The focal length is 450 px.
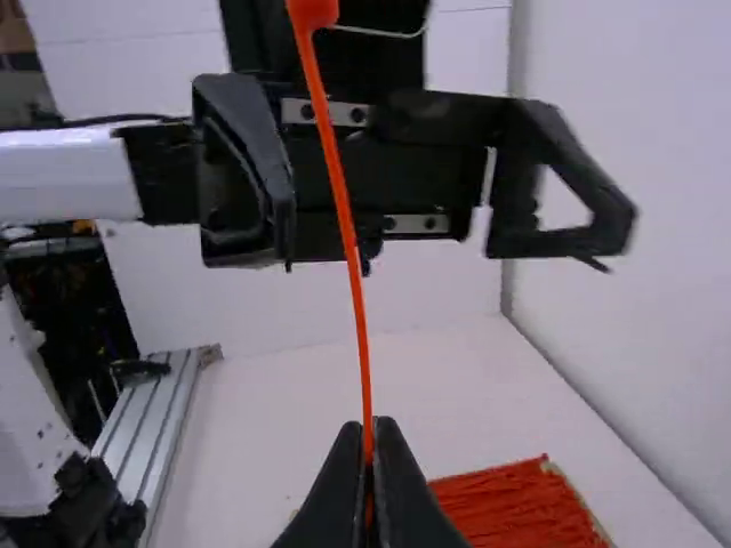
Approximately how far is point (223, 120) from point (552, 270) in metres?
0.793

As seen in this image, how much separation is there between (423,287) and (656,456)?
0.495m

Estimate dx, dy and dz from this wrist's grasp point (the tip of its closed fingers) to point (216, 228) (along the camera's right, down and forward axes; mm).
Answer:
(-53, -52, 60)

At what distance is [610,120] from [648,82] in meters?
0.075

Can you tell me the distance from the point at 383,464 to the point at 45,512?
1.488 feet

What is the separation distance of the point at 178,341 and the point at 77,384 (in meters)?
0.989

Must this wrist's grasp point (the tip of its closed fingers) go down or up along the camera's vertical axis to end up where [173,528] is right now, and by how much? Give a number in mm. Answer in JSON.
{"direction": "down", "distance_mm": 290}

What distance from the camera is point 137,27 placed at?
678 millimetres

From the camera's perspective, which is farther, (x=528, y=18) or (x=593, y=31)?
(x=528, y=18)

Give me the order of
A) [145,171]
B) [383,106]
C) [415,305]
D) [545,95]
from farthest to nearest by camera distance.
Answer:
[415,305] > [545,95] > [145,171] > [383,106]

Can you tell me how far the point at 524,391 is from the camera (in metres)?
0.773

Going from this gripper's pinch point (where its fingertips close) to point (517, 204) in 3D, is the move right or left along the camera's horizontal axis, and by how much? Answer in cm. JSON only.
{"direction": "right", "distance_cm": 6.0}

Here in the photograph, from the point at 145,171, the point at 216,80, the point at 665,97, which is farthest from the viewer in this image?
the point at 665,97

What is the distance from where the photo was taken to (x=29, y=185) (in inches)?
10.35

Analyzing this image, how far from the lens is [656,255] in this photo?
58.1 cm

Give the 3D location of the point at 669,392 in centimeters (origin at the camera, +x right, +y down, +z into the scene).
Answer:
(40.2, 15.0, 58.9)

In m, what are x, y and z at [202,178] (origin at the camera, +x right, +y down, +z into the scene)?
(-0.056, -0.035, 0.153)

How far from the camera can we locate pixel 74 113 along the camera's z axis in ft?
2.329

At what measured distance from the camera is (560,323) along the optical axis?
82.2 centimetres

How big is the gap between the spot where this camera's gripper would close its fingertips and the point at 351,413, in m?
0.688

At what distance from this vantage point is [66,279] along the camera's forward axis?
1.656 m

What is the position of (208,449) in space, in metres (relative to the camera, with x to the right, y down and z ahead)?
(-0.250, 0.268, 0.702)

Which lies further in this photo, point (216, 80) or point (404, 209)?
point (404, 209)

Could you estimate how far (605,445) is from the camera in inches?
25.56

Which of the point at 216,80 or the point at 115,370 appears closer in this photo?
the point at 216,80

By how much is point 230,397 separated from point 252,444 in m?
0.138

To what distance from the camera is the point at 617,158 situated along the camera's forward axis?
622 mm
